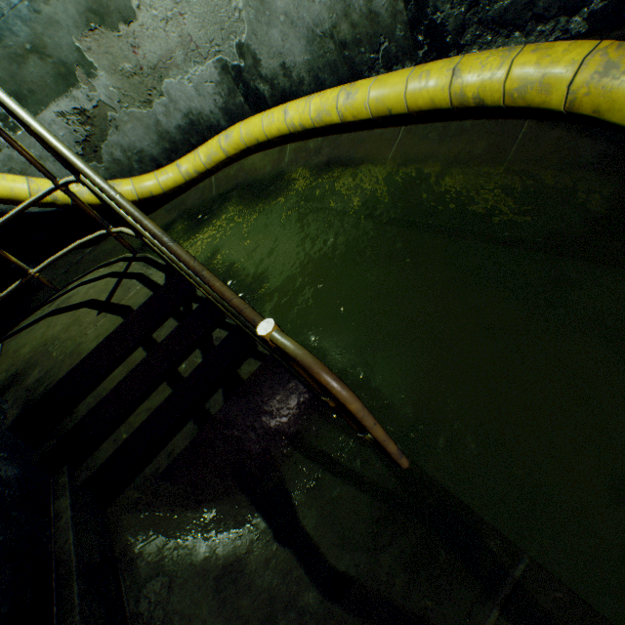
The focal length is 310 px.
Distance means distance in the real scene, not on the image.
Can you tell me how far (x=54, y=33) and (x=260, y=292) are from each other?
4787mm

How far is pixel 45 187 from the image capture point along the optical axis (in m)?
4.64

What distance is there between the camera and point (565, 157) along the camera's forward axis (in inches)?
90.2

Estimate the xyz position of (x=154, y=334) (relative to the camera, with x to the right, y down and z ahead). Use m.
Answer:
(-1.09, 0.15, 2.15)

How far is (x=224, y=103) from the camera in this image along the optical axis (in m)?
4.93

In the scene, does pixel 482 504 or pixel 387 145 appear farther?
pixel 387 145

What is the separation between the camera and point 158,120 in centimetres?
520

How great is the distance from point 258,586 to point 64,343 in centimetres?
209

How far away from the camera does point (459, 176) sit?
2783 millimetres

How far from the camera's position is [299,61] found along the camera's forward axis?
402cm

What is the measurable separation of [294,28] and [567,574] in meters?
5.22

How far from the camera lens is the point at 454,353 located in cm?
199

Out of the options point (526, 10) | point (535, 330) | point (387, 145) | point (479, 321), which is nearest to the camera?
point (535, 330)

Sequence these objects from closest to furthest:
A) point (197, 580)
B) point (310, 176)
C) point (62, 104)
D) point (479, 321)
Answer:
point (197, 580), point (479, 321), point (310, 176), point (62, 104)

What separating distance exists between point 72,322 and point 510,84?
12.7 ft

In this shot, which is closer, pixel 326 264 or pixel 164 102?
pixel 326 264

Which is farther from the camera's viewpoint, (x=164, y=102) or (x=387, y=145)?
(x=164, y=102)

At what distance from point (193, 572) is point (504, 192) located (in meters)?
3.15

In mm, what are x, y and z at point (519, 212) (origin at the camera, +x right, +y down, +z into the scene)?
(1505, -729, 2277)

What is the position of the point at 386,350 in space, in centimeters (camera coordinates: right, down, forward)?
(52, 27, 222)

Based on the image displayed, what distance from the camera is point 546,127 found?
2.44m

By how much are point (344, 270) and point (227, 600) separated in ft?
7.92

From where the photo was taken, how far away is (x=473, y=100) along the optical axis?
2.63 m
